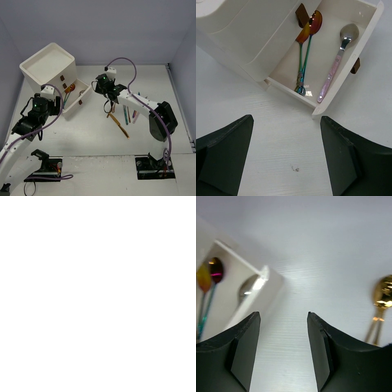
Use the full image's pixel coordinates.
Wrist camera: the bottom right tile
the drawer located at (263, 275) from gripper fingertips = 0.11 meters.
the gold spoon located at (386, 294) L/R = Right.
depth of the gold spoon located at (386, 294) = 0.25 meters.
